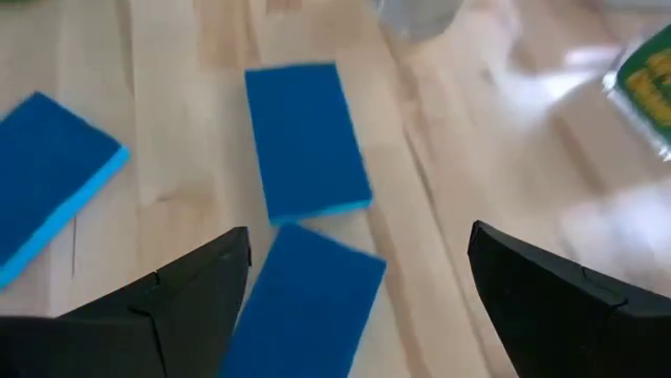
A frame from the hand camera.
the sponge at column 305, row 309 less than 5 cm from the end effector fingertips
No.
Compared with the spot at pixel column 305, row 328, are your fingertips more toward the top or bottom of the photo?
Top.
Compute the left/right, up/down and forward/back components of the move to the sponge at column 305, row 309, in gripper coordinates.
Left by 2.6 cm; down by 6.9 cm; forward by 5.0 cm.
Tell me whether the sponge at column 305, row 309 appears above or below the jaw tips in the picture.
Below.
